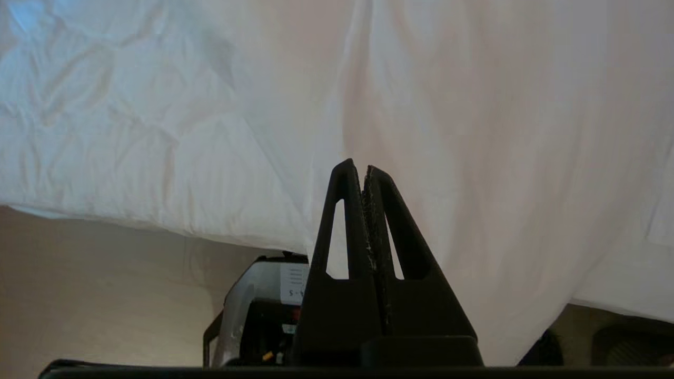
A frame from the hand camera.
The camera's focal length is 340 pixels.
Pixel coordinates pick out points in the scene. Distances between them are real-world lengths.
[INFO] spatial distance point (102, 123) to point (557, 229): 65 cm
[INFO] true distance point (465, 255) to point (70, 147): 64 cm
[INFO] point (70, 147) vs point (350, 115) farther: point (70, 147)
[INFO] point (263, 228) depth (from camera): 48 cm
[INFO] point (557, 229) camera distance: 29 cm
